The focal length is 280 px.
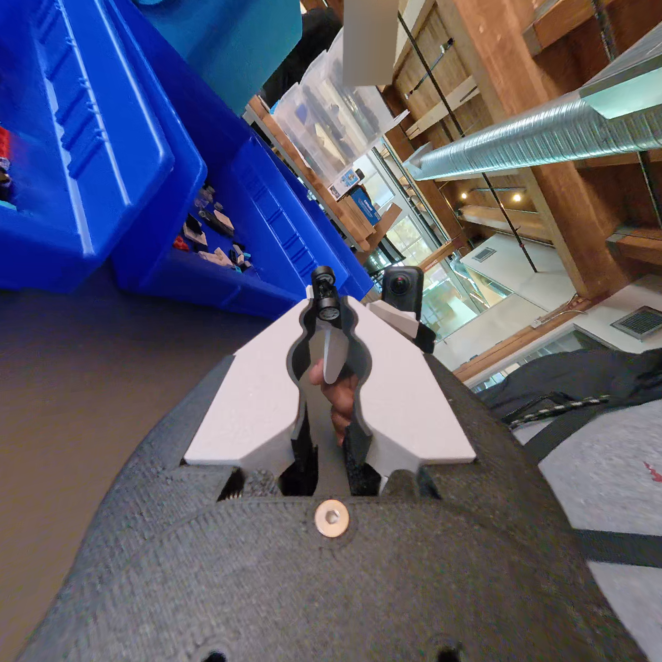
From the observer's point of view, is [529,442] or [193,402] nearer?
[193,402]

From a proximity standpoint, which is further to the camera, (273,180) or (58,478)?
(273,180)

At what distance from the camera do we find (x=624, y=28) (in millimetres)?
2173

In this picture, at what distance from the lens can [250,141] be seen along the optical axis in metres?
0.405

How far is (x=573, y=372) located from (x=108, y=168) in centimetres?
42.4

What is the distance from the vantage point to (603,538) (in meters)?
0.189

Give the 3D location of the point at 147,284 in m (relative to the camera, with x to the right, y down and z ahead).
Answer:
(-0.111, -0.028, 0.169)

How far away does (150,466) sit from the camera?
63mm

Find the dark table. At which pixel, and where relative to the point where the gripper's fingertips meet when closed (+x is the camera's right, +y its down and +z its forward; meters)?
[89, 376], offset (-0.120, 0.039, -0.014)

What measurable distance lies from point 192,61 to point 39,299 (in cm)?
33.9

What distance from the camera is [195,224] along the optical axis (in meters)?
0.294

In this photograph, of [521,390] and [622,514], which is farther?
[521,390]

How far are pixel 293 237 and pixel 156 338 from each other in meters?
0.222

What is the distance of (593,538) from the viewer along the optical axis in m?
0.191

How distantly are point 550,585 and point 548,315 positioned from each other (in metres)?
5.105

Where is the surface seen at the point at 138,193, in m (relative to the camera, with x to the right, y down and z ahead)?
(-0.079, -0.056, 0.114)

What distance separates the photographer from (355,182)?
1.381m

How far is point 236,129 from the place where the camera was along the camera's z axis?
0.388m
